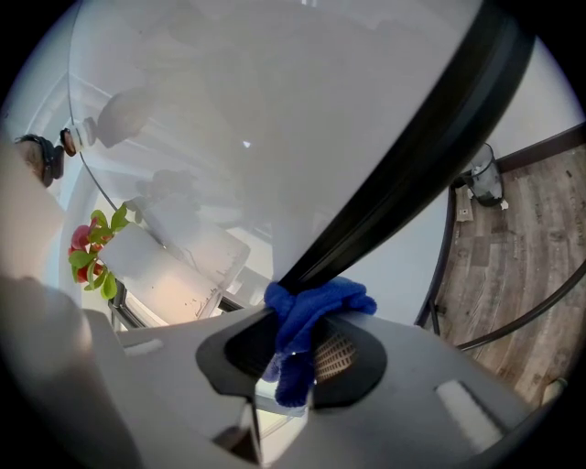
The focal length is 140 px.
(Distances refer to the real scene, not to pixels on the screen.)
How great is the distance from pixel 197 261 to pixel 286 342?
0.112m

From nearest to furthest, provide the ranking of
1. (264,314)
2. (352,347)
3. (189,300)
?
(352,347)
(264,314)
(189,300)

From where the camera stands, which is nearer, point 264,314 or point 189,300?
point 264,314

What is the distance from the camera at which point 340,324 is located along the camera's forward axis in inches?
2.80

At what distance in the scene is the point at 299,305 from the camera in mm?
87

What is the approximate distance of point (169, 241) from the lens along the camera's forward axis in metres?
0.118

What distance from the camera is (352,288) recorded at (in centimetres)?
8.7

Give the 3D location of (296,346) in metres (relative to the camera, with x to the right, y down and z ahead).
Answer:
(0.003, 0.085, 0.089)

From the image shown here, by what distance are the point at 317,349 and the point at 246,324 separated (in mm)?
61

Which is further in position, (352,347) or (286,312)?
(286,312)

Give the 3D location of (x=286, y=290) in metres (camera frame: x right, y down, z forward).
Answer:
(-0.005, 0.040, 0.097)

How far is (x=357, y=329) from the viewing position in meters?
0.064

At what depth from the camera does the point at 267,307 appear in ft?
0.306

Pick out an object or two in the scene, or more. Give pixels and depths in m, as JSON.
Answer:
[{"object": "blue cloth", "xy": [307, 316], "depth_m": 0.085}]

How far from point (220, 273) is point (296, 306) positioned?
83 mm

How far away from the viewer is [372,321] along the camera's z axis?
69 mm

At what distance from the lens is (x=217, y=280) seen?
0.460 ft

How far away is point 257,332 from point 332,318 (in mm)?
47
